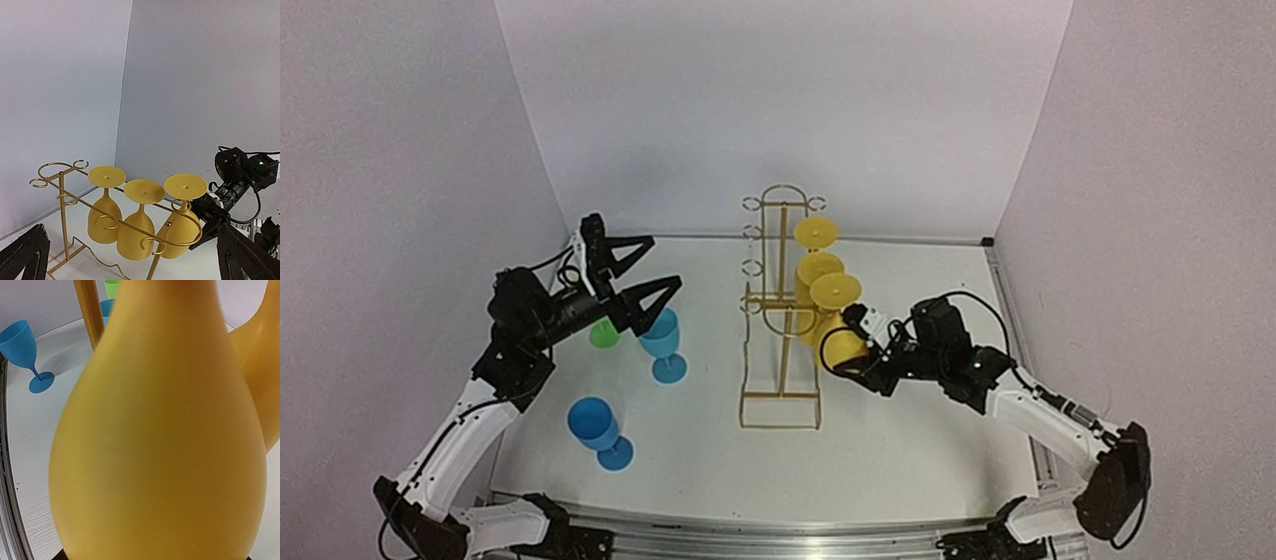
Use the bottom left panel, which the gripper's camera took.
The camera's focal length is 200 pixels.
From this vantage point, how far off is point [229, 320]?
The camera is 56.5 centimeters from point [229, 320].
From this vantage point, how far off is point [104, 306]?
The camera is 35.5 centimeters from point [104, 306].
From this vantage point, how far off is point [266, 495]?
The camera is 28.3 centimeters from point [266, 495].
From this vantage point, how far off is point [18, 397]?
The camera is 45.6 centimeters from point [18, 397].
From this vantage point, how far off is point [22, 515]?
The camera is 30.0 centimeters from point [22, 515].
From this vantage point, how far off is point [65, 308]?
The camera is 58.4 centimeters from point [65, 308].
